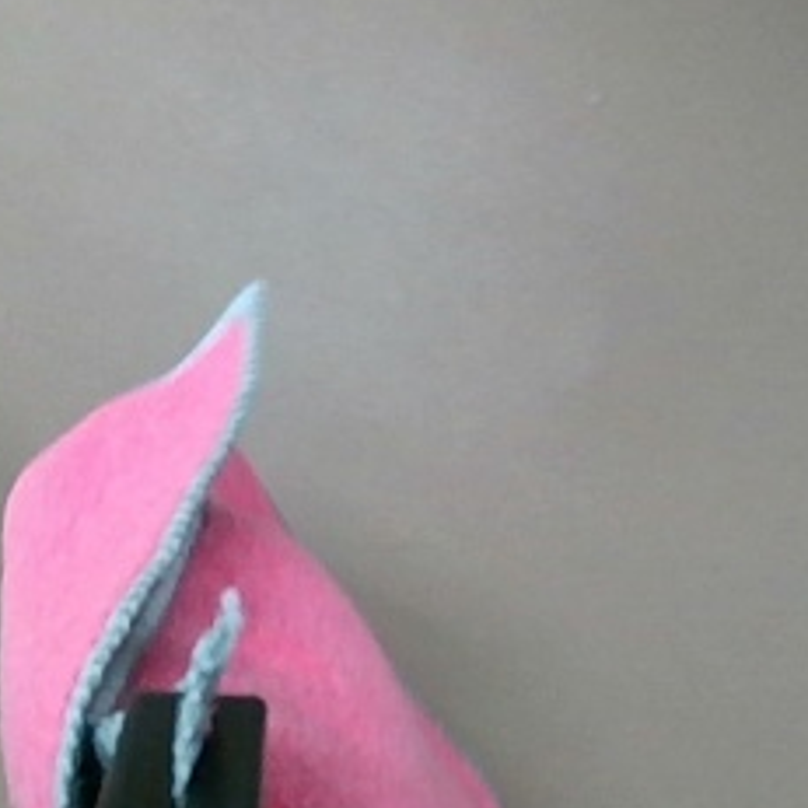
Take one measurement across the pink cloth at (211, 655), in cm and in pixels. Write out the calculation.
True span ≈ 5.0 cm
Opposite edges: (4, 751), (341, 596)
Apparent span = √((341 - 4)² + (751 - 596)²) = 371 px
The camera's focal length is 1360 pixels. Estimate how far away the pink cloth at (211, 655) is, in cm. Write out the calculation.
Distance from the camera = focal length · true span / apparent span = 1360 · 5.0 / 371 = 18.3 cm
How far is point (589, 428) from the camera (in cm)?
48.4
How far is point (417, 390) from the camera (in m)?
0.492
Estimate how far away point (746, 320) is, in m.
0.483
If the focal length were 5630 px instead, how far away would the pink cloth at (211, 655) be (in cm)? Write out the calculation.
Distance from the camera = focal length · true span / apparent span = 5630 · 5.0 / 371 = 75.9 cm
